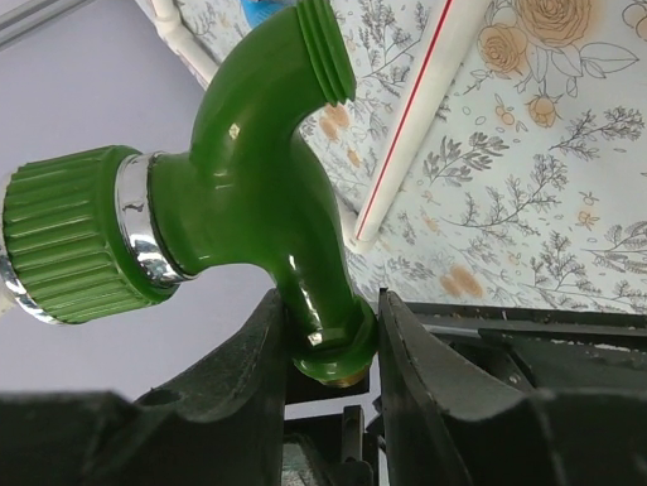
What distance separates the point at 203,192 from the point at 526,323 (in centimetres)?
38.3

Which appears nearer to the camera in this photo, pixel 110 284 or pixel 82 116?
pixel 110 284

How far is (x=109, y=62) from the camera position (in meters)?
0.820

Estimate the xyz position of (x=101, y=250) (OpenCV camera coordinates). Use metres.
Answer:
(-0.044, 0.002, 0.100)

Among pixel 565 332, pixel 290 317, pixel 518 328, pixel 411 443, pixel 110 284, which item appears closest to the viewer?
pixel 411 443

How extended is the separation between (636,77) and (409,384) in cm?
19.1

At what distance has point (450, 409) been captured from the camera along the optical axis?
64 millimetres

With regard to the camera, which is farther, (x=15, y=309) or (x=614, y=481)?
(x=15, y=309)

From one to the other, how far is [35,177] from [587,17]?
0.693ft

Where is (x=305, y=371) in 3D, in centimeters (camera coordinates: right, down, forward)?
(-0.5, 3.4, 13.2)

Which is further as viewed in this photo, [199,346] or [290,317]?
[199,346]

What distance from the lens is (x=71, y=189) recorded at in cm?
10.1

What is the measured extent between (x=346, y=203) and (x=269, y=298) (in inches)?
18.00

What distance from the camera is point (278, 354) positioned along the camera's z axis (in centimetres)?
9.7

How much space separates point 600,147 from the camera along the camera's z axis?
9.34 inches

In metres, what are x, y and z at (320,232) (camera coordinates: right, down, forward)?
(-0.001, -0.002, 0.112)

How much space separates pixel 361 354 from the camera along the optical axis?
12.8 centimetres

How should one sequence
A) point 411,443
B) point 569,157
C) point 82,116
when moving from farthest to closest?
point 82,116
point 569,157
point 411,443

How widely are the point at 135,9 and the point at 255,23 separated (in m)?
0.541

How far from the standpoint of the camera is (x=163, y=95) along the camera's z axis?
0.834 meters

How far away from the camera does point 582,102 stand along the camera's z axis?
0.753ft

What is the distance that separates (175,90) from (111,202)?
805 millimetres

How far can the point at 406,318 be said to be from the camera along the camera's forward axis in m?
0.118
